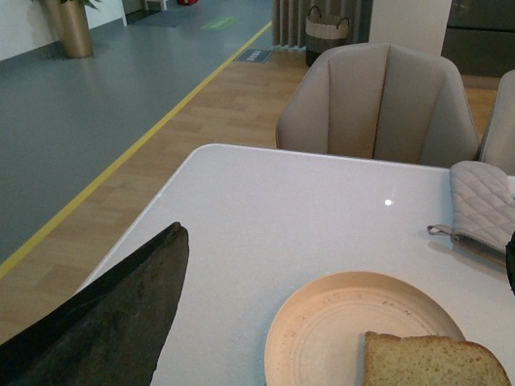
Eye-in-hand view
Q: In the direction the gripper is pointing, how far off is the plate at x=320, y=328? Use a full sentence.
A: Counting only the direction the gripper points, the plate at x=320, y=328 is ahead of the jaw tips by 222 mm.
